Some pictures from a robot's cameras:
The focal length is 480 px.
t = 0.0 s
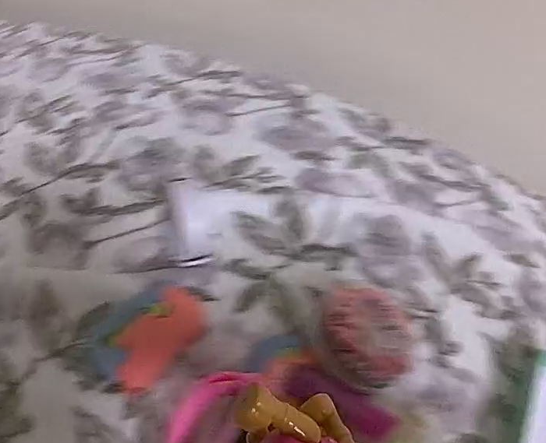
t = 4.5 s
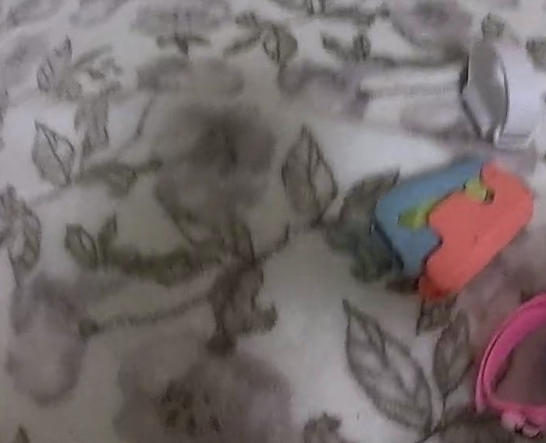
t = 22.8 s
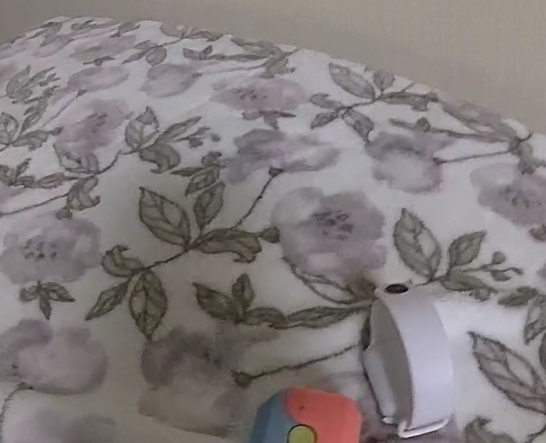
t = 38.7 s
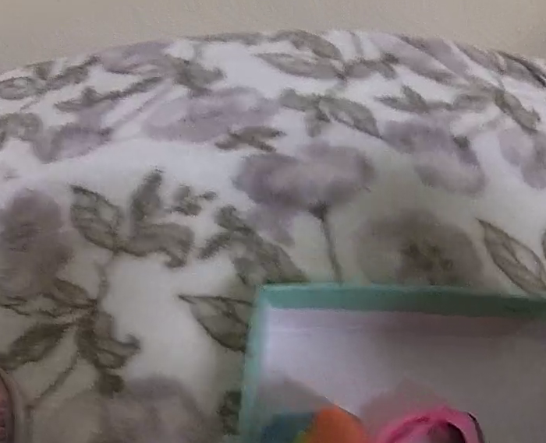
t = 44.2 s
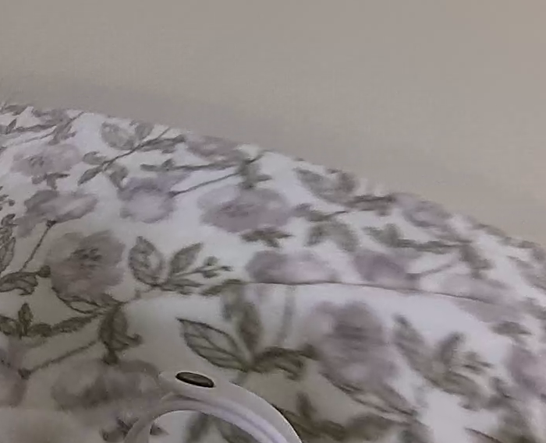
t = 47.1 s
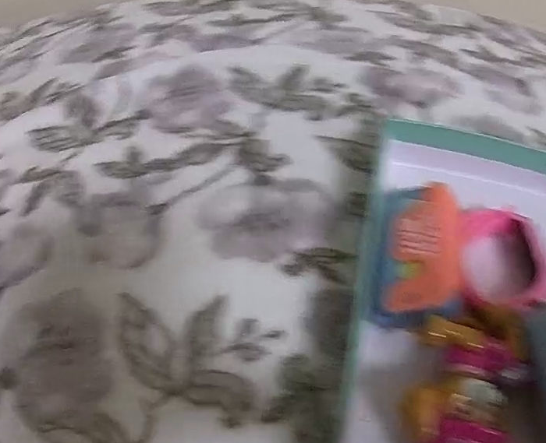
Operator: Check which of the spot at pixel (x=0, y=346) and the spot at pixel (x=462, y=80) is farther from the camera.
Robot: spot at pixel (x=462, y=80)
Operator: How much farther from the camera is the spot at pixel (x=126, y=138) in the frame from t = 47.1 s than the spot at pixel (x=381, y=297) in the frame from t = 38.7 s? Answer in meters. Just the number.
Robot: 0.128
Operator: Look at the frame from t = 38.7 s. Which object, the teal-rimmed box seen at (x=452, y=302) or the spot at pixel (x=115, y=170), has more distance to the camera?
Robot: spot at pixel (x=115, y=170)
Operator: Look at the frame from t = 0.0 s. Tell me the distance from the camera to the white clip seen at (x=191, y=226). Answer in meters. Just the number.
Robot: 0.311
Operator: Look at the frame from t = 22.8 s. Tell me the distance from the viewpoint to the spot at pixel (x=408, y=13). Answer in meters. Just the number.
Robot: 0.372
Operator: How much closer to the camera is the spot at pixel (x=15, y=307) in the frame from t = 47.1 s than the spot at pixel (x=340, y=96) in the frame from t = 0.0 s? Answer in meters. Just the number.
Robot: 0.298
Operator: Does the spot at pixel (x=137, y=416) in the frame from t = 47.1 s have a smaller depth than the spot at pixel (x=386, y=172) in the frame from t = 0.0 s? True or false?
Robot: true
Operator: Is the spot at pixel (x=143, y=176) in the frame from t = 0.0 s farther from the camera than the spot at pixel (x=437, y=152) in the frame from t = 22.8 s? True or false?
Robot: true
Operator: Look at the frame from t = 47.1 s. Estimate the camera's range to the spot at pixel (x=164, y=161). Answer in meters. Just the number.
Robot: 0.289
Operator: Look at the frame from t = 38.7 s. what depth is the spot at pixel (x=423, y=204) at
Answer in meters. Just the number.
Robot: 0.239
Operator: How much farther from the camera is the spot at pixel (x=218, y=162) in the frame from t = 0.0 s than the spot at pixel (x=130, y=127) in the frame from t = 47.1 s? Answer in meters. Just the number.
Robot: 0.099
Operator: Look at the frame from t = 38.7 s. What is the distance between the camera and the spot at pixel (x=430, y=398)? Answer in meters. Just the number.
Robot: 0.175
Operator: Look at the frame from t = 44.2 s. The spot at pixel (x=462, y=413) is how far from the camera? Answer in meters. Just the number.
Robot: 0.288
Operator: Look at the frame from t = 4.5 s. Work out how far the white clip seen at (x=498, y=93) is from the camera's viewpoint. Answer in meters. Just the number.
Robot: 0.220
